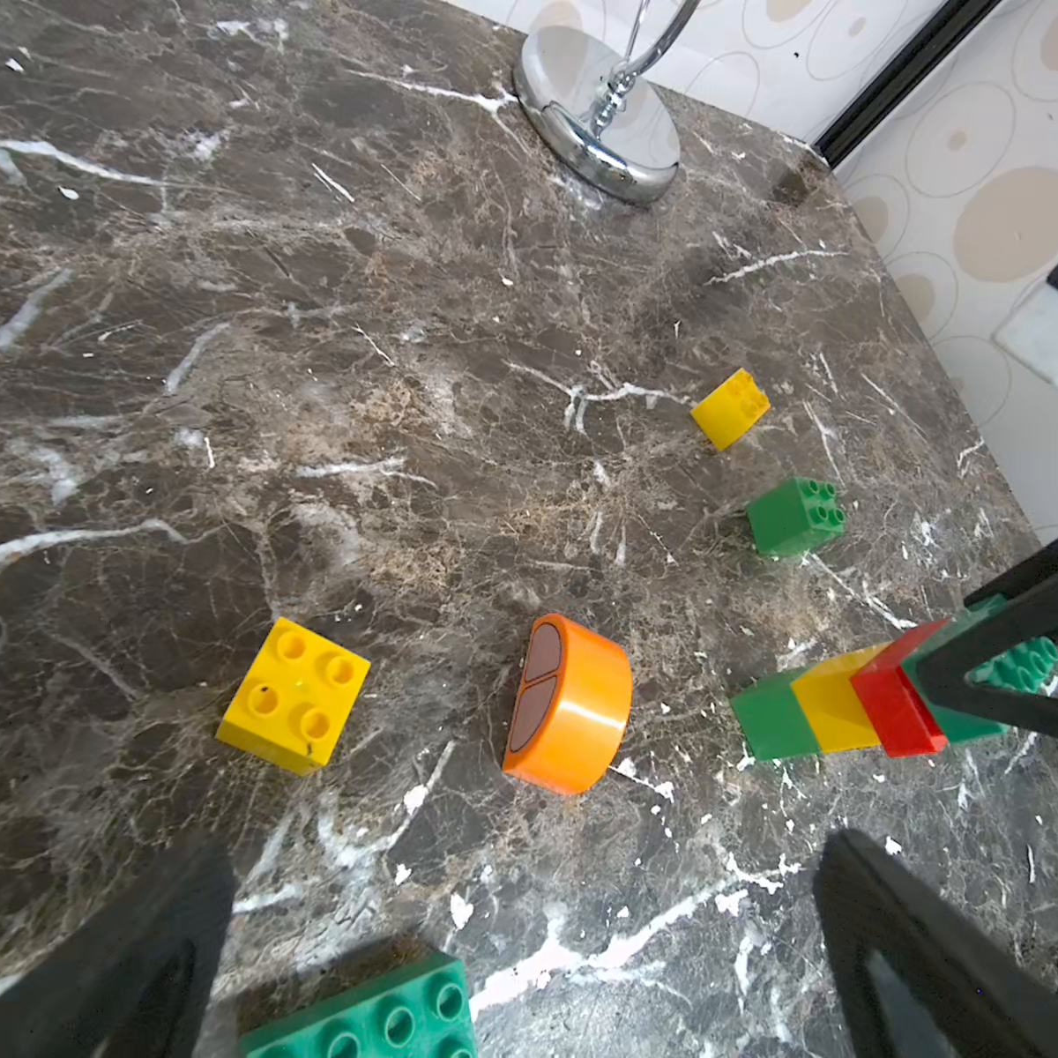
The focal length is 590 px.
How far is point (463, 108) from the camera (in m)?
0.390
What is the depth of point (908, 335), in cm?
61.2
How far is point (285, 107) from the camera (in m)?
0.313
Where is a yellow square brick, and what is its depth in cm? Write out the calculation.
Position in the image: (292, 693)
Edge pixels: (245, 675), (345, 725)
Span in the image = √((345 − 245)² + (725 − 675)²) = 112 px
True span ≈ 3.2 cm
Depth = focal length × true span ÷ span in the image = 590 × 3.2 ÷ 112 = 16.9 cm
